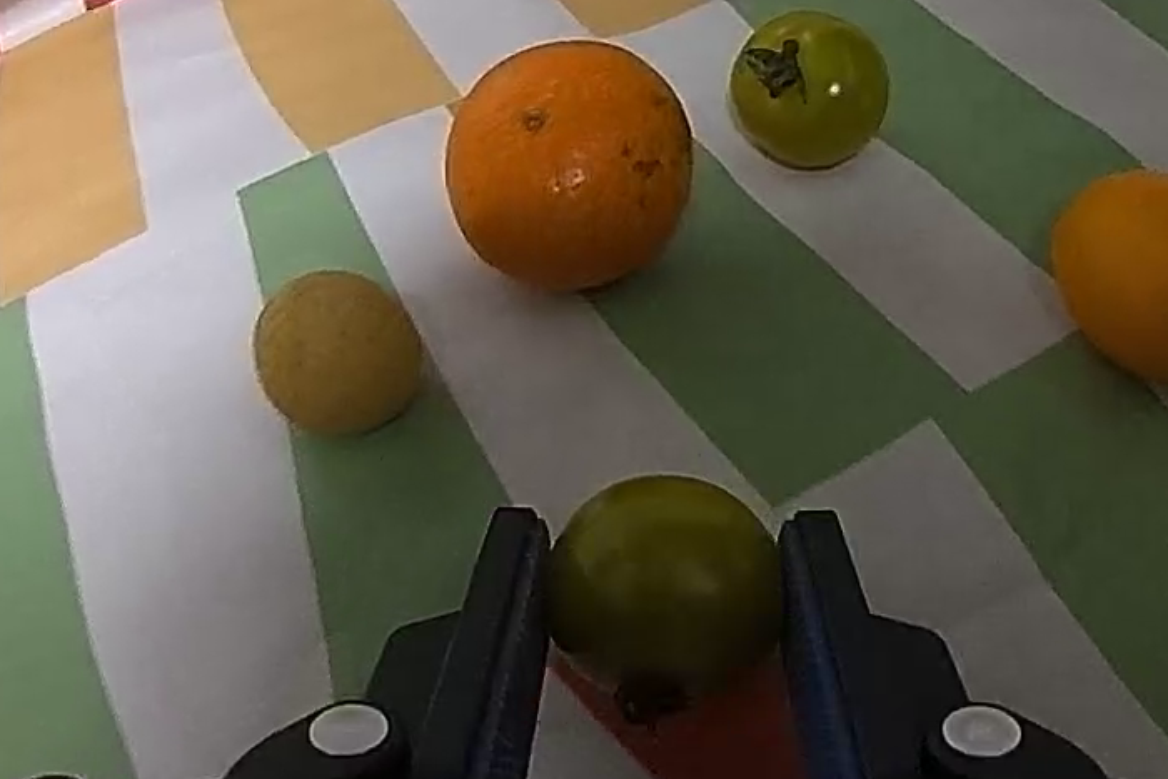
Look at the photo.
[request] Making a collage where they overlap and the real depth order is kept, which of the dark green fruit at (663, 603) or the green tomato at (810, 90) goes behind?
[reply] the green tomato
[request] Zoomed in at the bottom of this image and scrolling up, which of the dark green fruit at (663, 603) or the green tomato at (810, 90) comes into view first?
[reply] the dark green fruit
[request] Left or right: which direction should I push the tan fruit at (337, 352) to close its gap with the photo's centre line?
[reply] right
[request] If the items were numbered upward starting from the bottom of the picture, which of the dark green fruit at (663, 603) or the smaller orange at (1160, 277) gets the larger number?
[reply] the smaller orange
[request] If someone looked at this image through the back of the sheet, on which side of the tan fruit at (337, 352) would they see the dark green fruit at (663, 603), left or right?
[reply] left
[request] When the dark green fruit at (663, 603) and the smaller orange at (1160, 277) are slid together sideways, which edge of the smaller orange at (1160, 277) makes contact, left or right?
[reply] left
